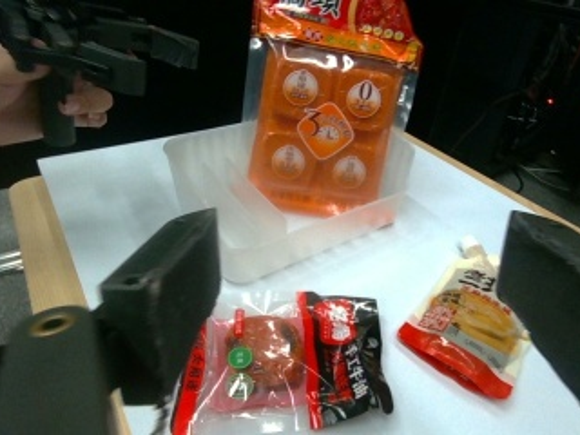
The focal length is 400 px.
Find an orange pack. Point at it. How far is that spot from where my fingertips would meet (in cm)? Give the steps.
Where the fingertips would meet: pixel (351, 240), depth ≈ 11.2 cm
Orange pack: pixel (341, 48), depth ≈ 41.1 cm
Ahead = object depth - fingertip depth = 41.1 - 11.2 = 29.9 cm
Right of the fingertips ≈ 1.4 cm
Down from the fingertips ≈ -18.3 cm
Distance = sqrt(ahead^2 + right^2 + down^2) = sqrt(29.9^2 + 1.4^2 + (-18.3)^2) = 35.1 cm
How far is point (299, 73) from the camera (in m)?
0.410
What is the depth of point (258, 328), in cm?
30.0
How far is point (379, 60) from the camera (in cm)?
41.5
